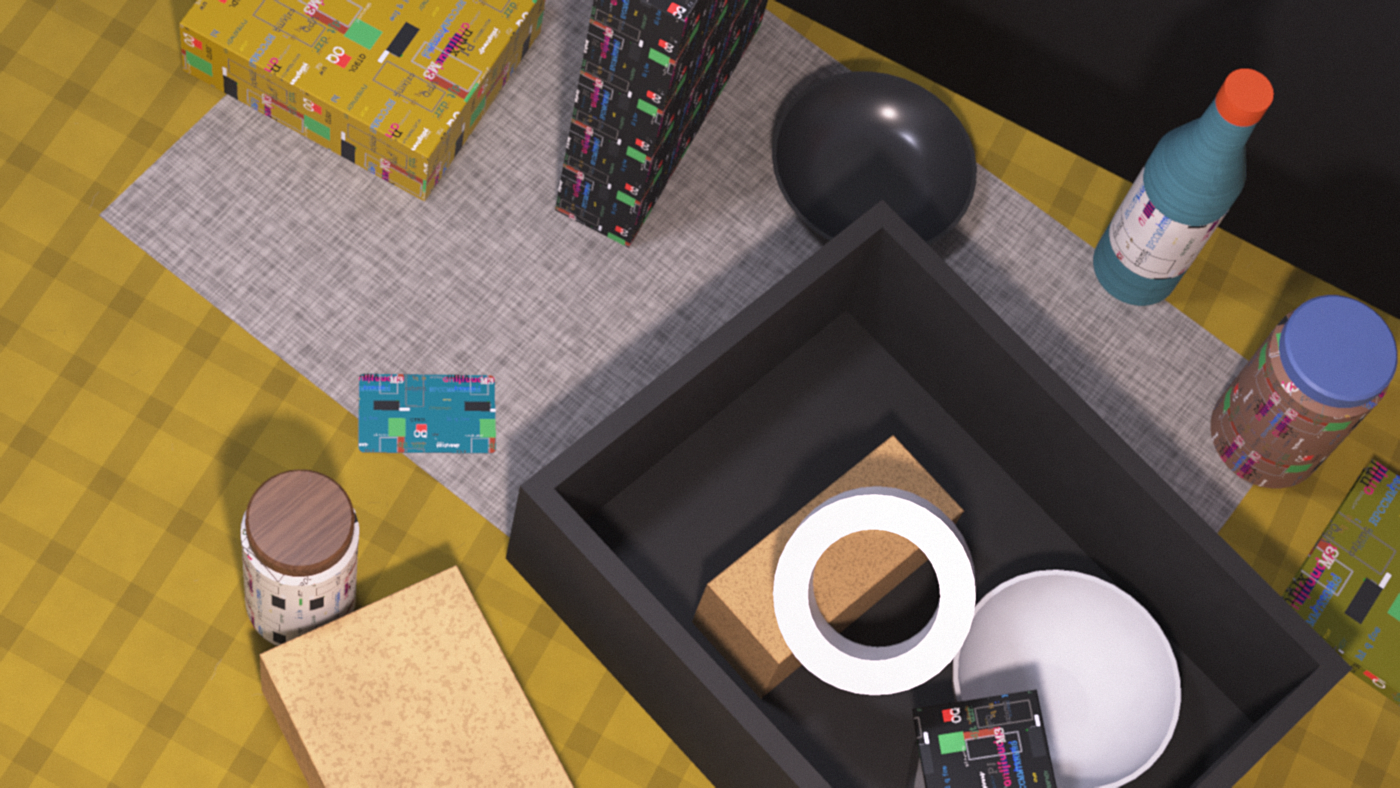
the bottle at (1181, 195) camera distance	1.60 m
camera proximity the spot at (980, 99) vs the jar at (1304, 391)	The jar at (1304, 391)
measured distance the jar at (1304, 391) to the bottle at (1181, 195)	0.14 m
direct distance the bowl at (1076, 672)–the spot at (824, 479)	0.20 m
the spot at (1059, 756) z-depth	1.57 m
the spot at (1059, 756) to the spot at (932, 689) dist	0.09 m
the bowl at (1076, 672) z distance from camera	1.60 m
